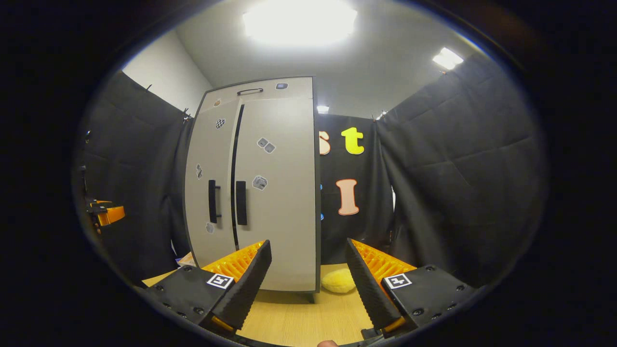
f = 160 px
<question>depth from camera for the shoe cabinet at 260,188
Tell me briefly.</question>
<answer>Looks like 40.4 centimetres.</answer>
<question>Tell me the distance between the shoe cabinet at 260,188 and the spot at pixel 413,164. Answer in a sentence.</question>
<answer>They're about 96.2 centimetres apart.</answer>
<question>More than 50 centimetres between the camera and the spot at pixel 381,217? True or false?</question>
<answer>True.</answer>
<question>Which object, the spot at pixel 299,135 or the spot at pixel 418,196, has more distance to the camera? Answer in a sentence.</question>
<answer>I'd go with the spot at pixel 418,196.</answer>
